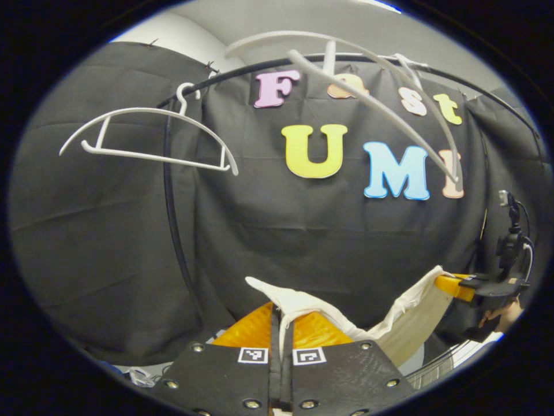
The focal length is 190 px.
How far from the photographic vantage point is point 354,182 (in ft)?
1.713

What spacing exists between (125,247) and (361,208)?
0.863m

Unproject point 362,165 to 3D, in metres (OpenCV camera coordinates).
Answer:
(0.260, -0.149, 0.509)

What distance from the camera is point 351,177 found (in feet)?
1.715

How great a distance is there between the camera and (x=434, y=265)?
46.5 cm

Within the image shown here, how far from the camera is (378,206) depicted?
1.660ft

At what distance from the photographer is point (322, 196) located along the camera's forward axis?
56.0 centimetres

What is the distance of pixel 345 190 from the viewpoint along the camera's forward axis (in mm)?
532

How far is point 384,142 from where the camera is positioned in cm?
48.2

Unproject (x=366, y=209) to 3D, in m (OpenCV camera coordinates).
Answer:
(0.273, 0.004, 0.519)

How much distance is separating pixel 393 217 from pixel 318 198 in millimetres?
251

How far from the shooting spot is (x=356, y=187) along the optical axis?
52.2 cm
